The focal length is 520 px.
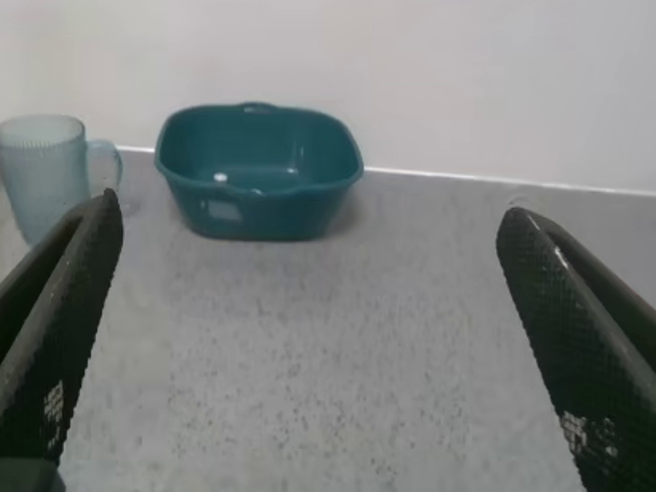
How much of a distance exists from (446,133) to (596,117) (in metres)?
0.18

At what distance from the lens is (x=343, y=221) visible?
595 mm

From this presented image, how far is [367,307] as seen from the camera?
0.47 m

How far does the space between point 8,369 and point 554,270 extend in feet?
0.32

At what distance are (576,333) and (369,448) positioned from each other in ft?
0.92

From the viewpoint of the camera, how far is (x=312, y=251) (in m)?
0.53

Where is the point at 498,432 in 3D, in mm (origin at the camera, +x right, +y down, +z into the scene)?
(117, 130, 377)

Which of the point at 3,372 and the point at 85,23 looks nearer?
the point at 3,372

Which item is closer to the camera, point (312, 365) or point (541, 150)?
point (312, 365)

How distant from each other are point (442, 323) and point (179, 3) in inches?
18.28

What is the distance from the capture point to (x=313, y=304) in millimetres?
466

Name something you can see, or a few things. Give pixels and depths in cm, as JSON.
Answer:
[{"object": "cup", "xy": [47, 173], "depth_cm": 43.7}, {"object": "basin", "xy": [308, 189], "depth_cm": 48.0}]

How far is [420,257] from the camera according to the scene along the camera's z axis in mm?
550

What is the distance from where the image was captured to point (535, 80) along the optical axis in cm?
66.1

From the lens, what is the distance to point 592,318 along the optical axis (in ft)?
0.31

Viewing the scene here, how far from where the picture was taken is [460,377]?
0.42 meters

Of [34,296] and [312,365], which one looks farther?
[312,365]

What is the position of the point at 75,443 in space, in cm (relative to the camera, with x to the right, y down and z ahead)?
(-16.3, 12.8, 31.7)
